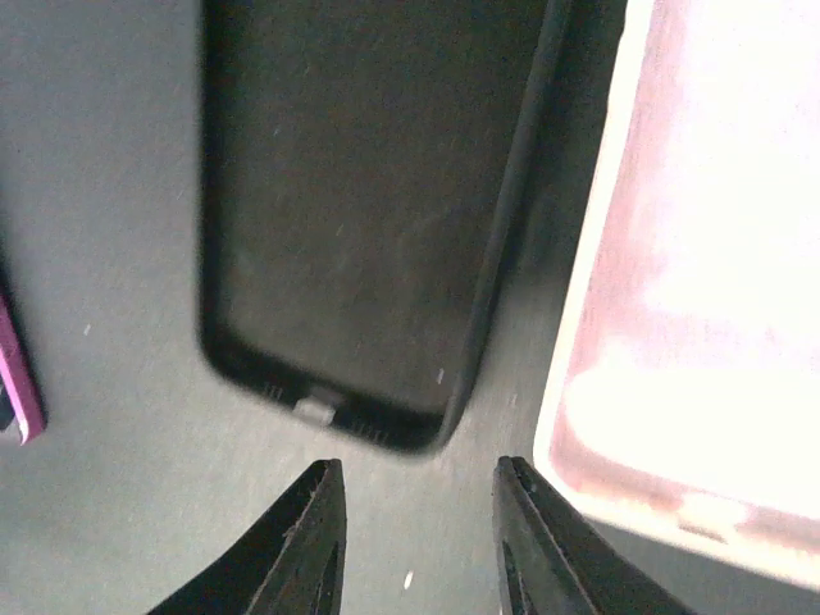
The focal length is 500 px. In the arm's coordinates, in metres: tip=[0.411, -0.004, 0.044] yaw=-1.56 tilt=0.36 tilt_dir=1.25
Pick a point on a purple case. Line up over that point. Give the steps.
Purple case: pixel (21, 415)
Where the gripper would land: (462, 402)
Offset right in the image ≈ -0.176 m
Offset up in the image ≈ -0.039 m
Image right, in the arm's axes = (cos(yaw), sin(yaw)) = (cos(-1.56), sin(-1.56)) = (0.011, -1.000)
Image up, in the arm's axes = (-sin(yaw), cos(yaw)) = (1.000, 0.011)
Move = offset right × image right + offset up × image up = -0.176 × (0.011, -1.000) + (-0.039) × (1.000, 0.011) = (-0.041, 0.176) m
Goal = tip + move = (0.411, -0.004) + (-0.041, 0.176) = (0.370, 0.172) m
Distance to move = √((-0.041)² + 0.176²) = 0.181 m
Already lined up (within 0.02 m)? 0.181 ≥ 0.02, so no
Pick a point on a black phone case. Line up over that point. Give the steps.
Black phone case: pixel (379, 419)
Where the gripper would land: (462, 402)
Offset right in the image ≈ -0.023 m
Offset up in the image ≈ -0.010 m
Image right, in the arm's axes = (cos(yaw), sin(yaw)) = (cos(-1.56), sin(-1.56)) = (0.011, -1.000)
Image up, in the arm's axes = (-sin(yaw), cos(yaw)) = (1.000, 0.011)
Move = offset right × image right + offset up × image up = -0.023 × (0.011, -1.000) + (-0.010) × (1.000, 0.011) = (-0.010, 0.023) m
Goal = tip + move = (0.411, -0.004) + (-0.010, 0.023) = (0.401, 0.019) m
Distance to move = √((-0.010)² + 0.023²) = 0.025 m
Already lined up (within 0.02 m)? 0.025 ≥ 0.02, so no
